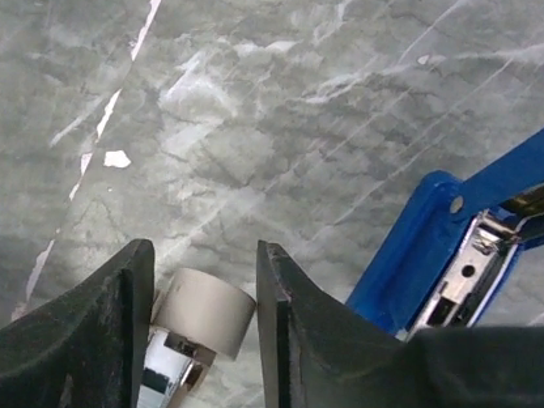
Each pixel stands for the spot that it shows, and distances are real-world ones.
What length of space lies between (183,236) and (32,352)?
0.393ft

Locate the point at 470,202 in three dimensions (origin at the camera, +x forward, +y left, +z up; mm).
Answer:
(169, -57, 1)

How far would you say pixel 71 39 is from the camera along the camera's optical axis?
0.582 feet

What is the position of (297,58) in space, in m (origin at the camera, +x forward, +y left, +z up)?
(0.183, -0.008, 0.047)

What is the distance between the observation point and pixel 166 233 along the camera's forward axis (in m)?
0.195

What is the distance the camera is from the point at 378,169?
19.3 cm

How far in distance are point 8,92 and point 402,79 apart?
12.9cm

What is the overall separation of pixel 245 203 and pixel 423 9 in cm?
8.4

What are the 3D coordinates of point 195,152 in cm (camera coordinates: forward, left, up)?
(18.9, 2.6, 1.7)

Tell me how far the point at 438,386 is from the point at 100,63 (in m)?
0.167

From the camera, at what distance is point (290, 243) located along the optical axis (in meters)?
0.198

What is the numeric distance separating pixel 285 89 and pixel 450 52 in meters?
0.054

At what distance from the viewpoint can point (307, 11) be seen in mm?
179

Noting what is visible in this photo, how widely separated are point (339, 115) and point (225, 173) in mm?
42

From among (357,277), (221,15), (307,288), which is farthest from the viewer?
(357,277)

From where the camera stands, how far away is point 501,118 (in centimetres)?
19.1

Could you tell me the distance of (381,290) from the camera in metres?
0.195

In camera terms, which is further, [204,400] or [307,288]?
[204,400]

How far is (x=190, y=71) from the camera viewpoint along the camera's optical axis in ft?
0.597

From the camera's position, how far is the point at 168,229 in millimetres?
195

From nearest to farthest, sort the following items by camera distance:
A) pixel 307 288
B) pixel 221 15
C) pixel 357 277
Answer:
pixel 307 288
pixel 221 15
pixel 357 277

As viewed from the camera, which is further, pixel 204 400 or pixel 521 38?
pixel 204 400

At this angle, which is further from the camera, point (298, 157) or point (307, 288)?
point (298, 157)
